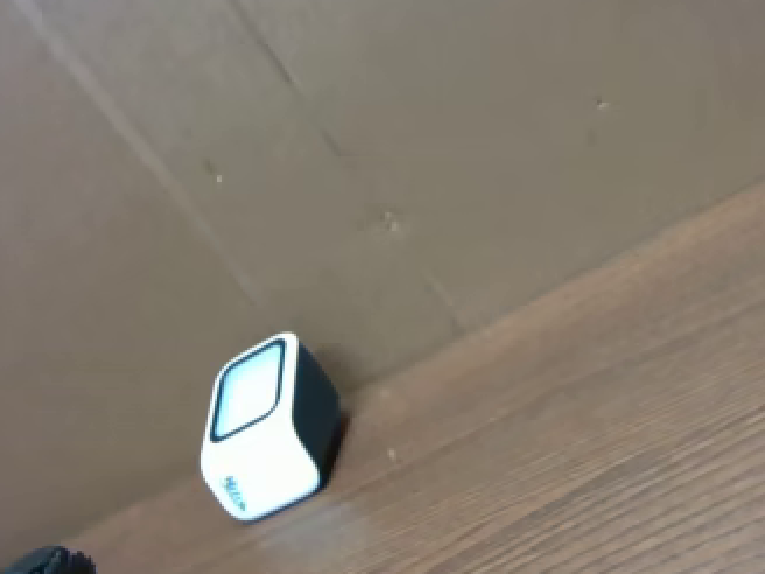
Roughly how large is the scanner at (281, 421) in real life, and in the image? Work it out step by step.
Actual size ≈ 11.9 cm
Edges: (201, 466), (336, 391)
Apparent size = √((336 - 201)² + (466 - 391)²) = 154 px
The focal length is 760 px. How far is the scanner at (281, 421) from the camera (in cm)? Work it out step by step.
Depth = focal length · actual size / apparent size = 760 · 11.9 / 154 = 58.7 cm
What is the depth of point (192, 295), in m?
0.675
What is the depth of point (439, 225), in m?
0.625
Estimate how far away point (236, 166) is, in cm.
61.5
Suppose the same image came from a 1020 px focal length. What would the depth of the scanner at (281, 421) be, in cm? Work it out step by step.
Depth = focal length · actual size / apparent size = 1020 · 11.9 / 154 = 78.8 cm
